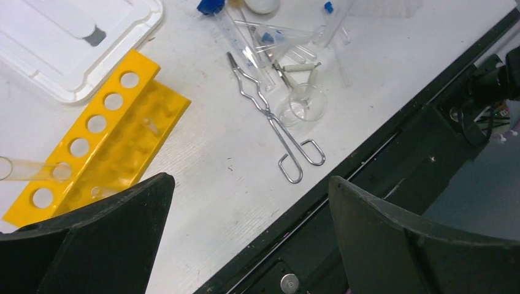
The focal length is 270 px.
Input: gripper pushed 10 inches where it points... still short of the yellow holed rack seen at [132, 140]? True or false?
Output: False
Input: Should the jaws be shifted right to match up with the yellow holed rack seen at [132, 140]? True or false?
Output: False
